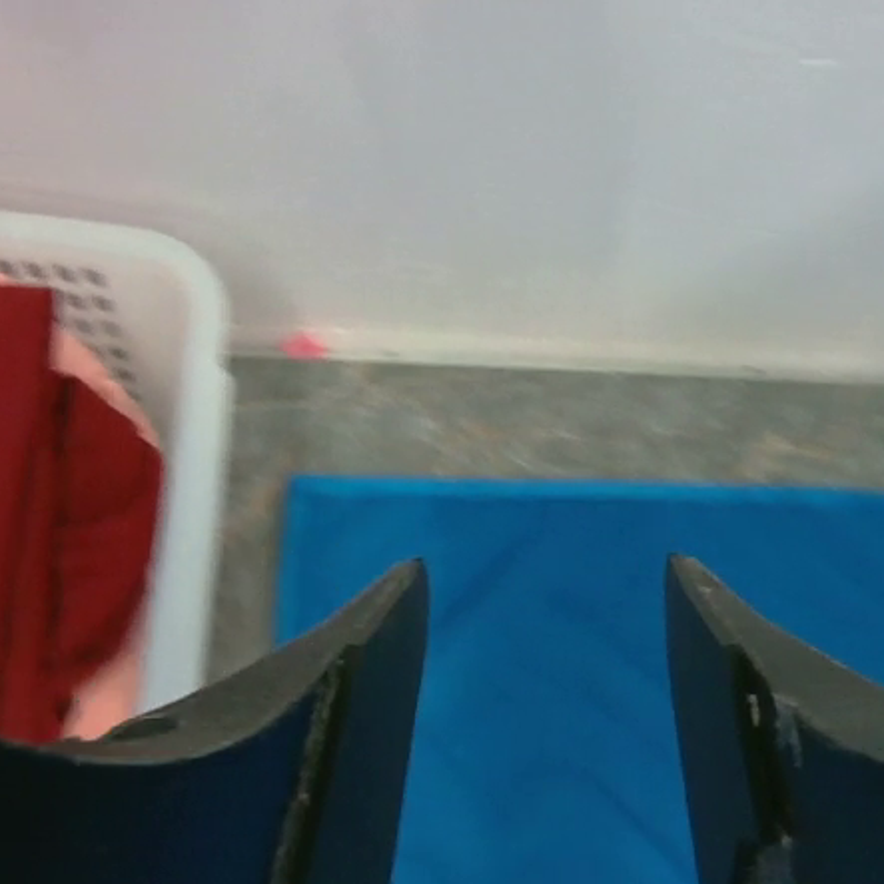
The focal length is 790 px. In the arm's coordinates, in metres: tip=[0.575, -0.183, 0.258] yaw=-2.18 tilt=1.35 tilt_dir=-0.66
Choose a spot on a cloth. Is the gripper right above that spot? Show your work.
Cloth: at (545, 823)
Spot straight below the gripper: (431, 749)
Error right in the image ≈ 0.054 m
Error up in the image ≈ -0.030 m
Image right, in the arm's axes = (cos(yaw), sin(yaw)) = (cos(-2.18), sin(-2.18)) = (-0.572, -0.820)
Image up, in the arm's axes = (-sin(yaw), cos(yaw)) = (0.820, -0.572)
Move = error right × image right + error up × image up = 0.054 × (-0.572, -0.820) + (-0.030) × (0.820, -0.572) = (-0.055, -0.027) m
Goal = tip + move = (0.575, -0.183) + (-0.055, -0.027) = (0.520, -0.210) m
Length of the move = √((-0.055)² + (-0.027)²) = 0.061 m
Lined up (within 0.02 m)? 0.061 ≥ 0.02, so no
